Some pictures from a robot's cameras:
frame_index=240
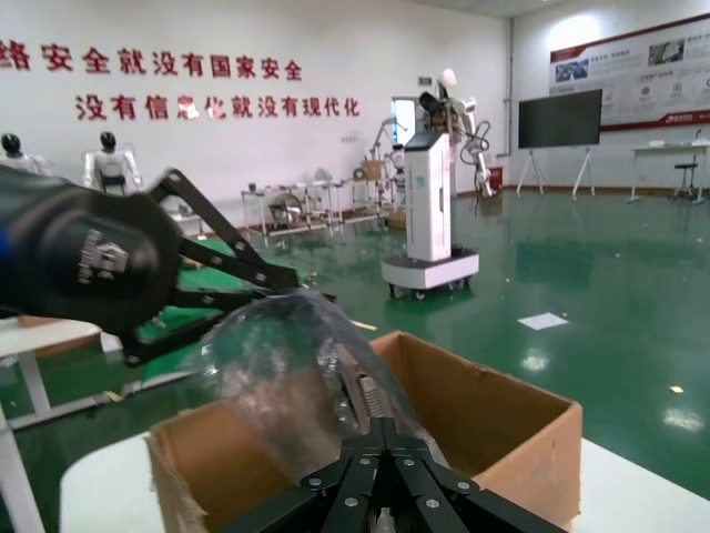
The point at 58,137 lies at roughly 5.03 m from the camera.
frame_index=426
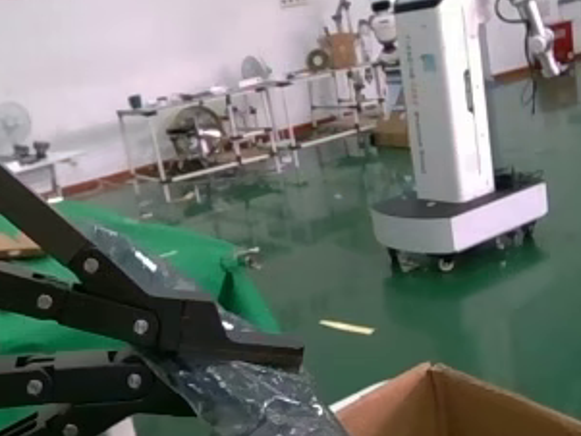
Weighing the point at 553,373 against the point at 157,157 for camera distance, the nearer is the point at 553,373.
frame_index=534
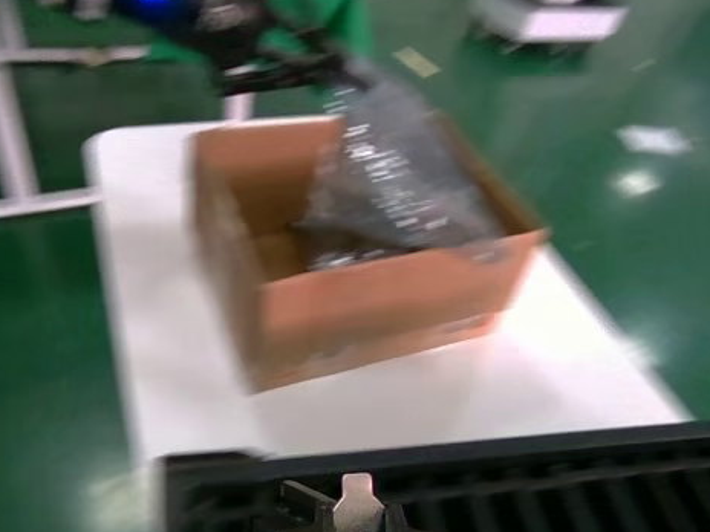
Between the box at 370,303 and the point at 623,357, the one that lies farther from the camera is the point at 623,357.
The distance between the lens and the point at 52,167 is 1.93 m.
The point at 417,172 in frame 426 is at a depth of 3.33 m.
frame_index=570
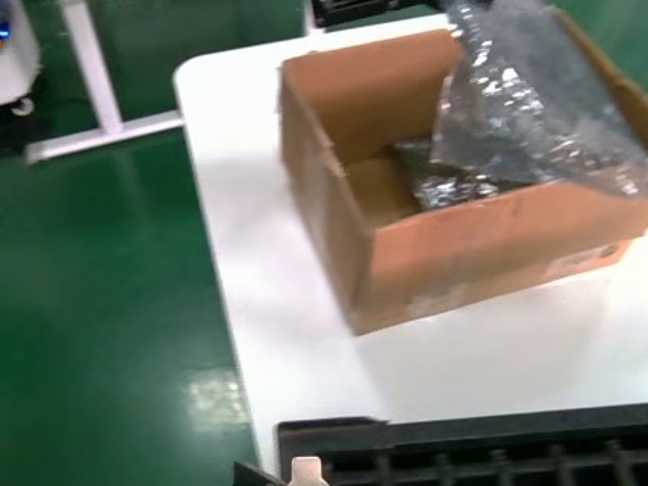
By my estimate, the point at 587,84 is 0.44 m from the camera.
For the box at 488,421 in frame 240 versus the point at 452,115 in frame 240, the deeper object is the point at 452,115 in frame 240.
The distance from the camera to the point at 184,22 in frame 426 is 6.22 m.
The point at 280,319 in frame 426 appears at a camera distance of 3.11 m.
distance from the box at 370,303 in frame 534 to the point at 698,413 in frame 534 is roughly 1.48 m
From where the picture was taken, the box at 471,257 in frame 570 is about 0.56 m away.
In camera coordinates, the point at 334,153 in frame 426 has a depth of 6.49 m.
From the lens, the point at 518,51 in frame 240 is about 7.55 m away.
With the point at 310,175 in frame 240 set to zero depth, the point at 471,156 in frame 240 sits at -3.19 m.
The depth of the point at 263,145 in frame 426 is 6.24 m.
